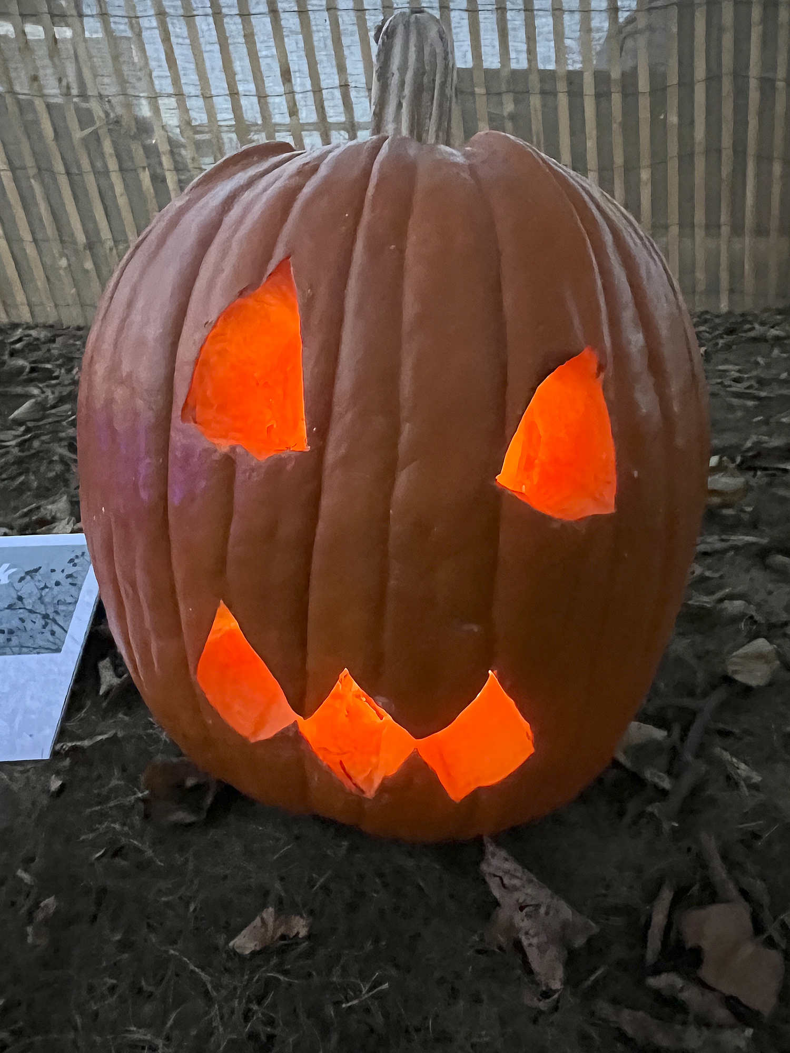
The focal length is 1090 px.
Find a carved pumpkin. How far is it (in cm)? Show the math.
Pixel: (395, 475)
Endpoints: (374, 138), (416, 838)
Size in the image = √((416 - 374)² + (838 - 138)²) = 701 px
True size ≈ 35.8 cm
Distance from the camera = focal length × true size / size in the image = 1090 × 35.8 / 701 = 55.7 cm
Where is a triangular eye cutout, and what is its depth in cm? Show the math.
Pixel: (253, 373)
Endpoints: (240, 444), (284, 259)
Size in the image = √((284 - 240)² + (444 - 259)²) = 190 px
True size ≈ 9.8 cm
Distance from the camera = focal length × true size / size in the image = 1090 × 9.8 / 190 = 56.2 cm
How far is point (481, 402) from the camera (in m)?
0.524
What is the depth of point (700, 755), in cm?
70.5
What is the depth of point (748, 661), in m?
0.778
